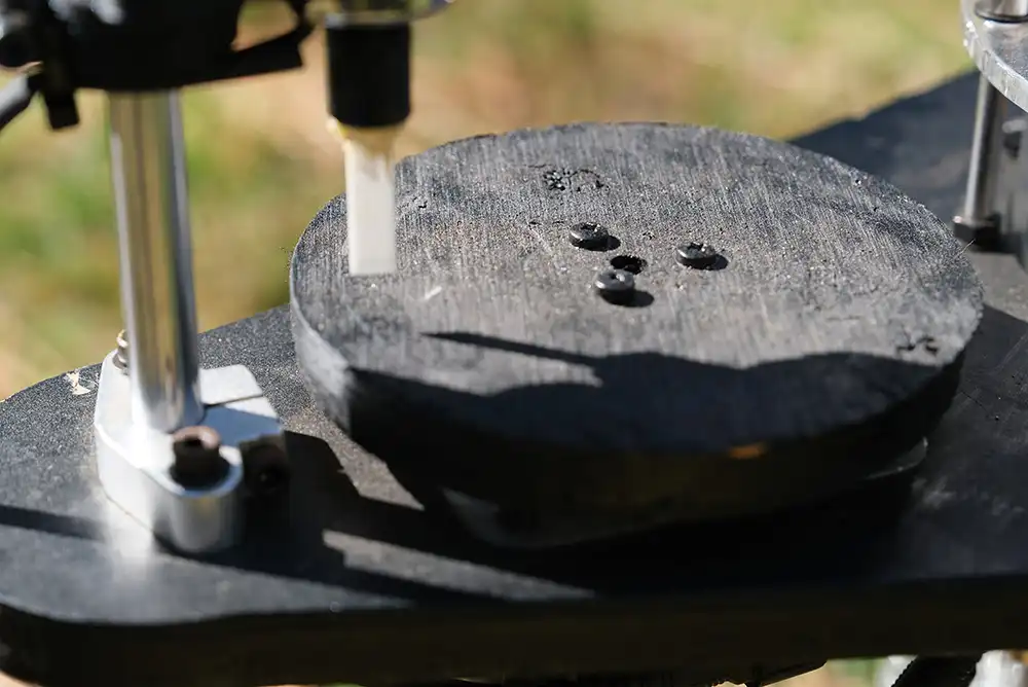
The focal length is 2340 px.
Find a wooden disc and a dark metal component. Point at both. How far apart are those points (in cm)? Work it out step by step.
Wooden disc: at (661, 361), depth: about 43.2 cm
Dark metal component: at (368, 73), depth: about 40.6 cm
Difference across the image: about 7.3 cm
Depth difference = 43.2 - 40.6 = 2.6 cm
Distance = sqrt(difference across the image^2 + depth difference^2) = sqrt(7.3^2 + 2.6^2) = 7.7 cm
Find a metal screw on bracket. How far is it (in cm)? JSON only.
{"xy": [197, 458], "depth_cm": 42.1}
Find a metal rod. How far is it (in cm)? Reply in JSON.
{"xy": [154, 258], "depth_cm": 42.5}
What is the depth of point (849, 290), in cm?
45.4
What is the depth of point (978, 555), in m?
0.43
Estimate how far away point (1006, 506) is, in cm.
44.7
